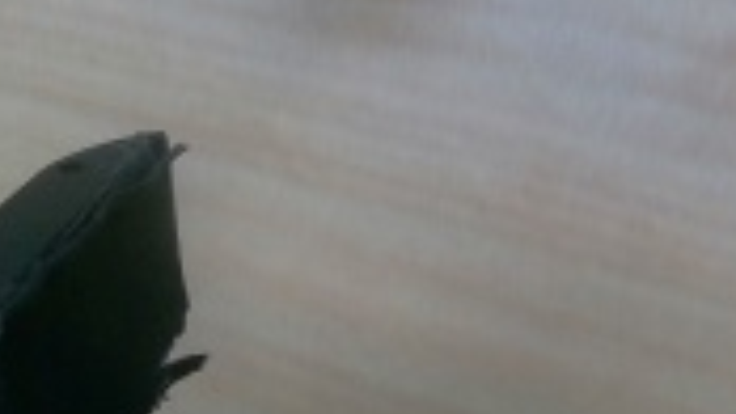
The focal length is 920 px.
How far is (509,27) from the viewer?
15.9cm

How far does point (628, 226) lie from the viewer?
157mm

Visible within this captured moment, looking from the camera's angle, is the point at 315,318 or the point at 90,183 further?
the point at 315,318

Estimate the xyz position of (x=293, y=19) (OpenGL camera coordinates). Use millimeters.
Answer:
(-13, 33, -160)

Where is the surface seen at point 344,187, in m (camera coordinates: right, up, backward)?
(-0.004, 0.003, -0.159)

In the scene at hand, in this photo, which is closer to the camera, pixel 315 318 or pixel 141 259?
pixel 141 259

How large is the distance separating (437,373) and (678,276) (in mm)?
45

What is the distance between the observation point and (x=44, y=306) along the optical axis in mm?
76

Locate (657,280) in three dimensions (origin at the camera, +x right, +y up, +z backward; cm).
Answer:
(5.1, -1.3, -15.7)

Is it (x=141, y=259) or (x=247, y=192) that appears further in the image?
(x=247, y=192)

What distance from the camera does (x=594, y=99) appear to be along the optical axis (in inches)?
6.21

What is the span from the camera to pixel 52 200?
0.287 feet

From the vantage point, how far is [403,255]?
159 mm

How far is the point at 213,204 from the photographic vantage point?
0.525 ft

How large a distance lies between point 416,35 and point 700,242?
0.202 feet

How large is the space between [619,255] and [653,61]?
0.115 feet

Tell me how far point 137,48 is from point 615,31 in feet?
0.273

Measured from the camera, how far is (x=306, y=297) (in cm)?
15.9

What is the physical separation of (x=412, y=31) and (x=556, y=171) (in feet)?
0.115

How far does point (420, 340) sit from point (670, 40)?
0.225 feet

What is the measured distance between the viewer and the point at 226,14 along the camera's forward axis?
0.160m
